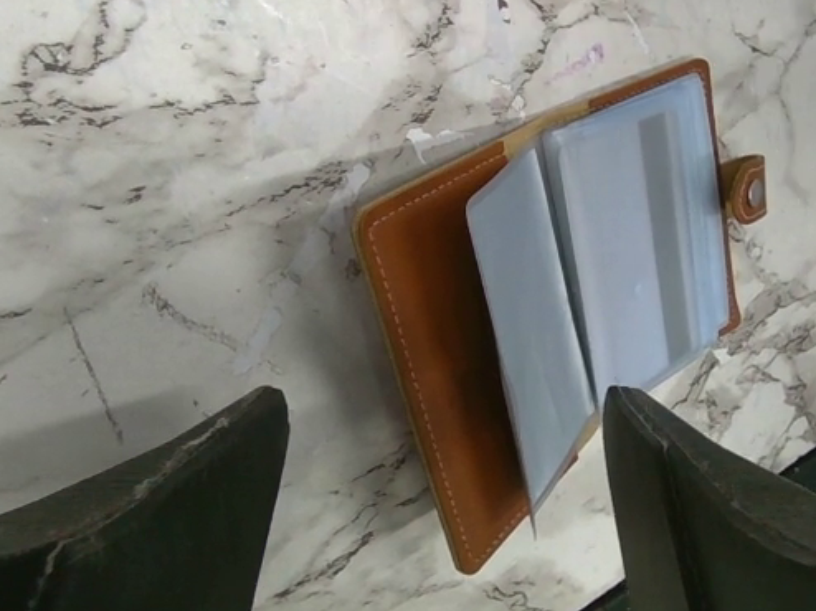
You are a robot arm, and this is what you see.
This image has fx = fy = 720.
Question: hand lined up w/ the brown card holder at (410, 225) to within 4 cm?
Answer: yes

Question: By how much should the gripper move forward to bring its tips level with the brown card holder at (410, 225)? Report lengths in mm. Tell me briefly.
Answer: The approach-axis offset between the TCP and the brown card holder at (410, 225) is 40 mm.

